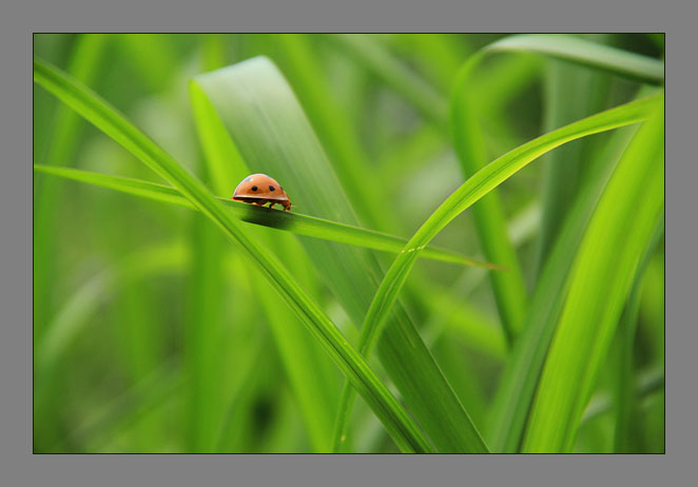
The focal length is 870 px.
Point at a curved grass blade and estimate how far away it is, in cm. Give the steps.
Position in the image: (265, 215)
Opposite edges: (34, 168), (502, 269)
Span in the image = √((502 − 34)² + (269 − 168)²) = 479 px
Actual span ≈ 5.2 cm
Depth = focal length × actual span ÷ span in the image = 870 × 5.2 ÷ 479 = 9.4 cm
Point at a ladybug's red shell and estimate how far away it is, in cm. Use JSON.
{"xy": [262, 192], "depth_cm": 9.5}
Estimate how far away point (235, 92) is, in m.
0.11
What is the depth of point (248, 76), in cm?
11.0
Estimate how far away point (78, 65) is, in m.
0.13
